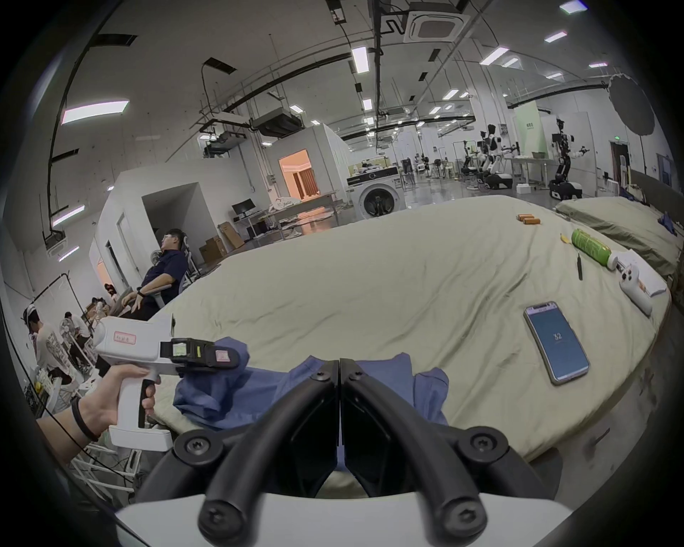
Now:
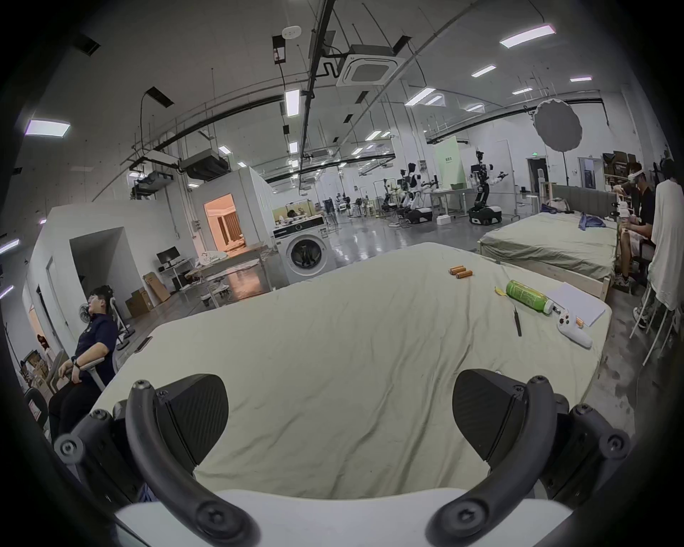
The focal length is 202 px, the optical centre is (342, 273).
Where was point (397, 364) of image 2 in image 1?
[447, 279]
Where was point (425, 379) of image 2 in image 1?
[474, 296]
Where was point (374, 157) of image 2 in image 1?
[454, 118]
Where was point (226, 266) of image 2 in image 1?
[299, 211]
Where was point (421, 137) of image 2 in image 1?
[501, 101]
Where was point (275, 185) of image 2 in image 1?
[352, 143]
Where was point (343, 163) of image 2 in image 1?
[421, 123]
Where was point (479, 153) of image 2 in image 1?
[560, 121]
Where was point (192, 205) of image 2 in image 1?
[266, 161]
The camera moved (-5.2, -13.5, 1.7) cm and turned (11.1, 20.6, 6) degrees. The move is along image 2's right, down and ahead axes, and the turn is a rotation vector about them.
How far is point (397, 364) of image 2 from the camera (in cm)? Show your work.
Match in image 1: (447, 279)
Lens distortion: too large to triangulate
Depth ≈ 44.6 cm
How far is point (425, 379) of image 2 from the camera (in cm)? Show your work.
Match in image 1: (474, 296)
Lens distortion: too large to triangulate
Depth ≈ 37.8 cm
